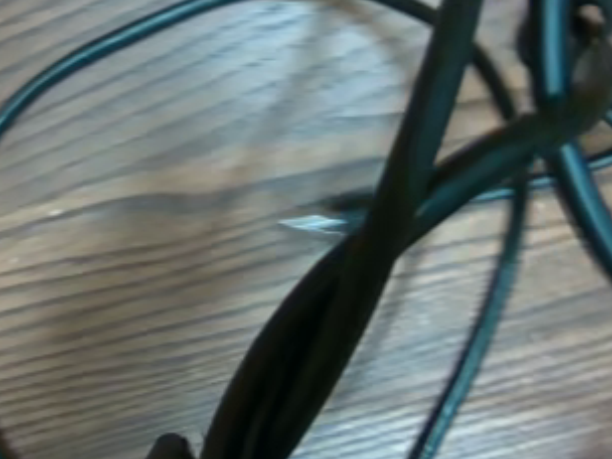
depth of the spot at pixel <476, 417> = 21.1 centimeters.
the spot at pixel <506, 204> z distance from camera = 20.6 centimeters.
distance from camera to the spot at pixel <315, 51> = 19.4 centimeters.
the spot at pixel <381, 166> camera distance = 20.0 centimeters.
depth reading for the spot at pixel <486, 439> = 21.2 centimeters.
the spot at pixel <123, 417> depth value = 19.7 centimeters.
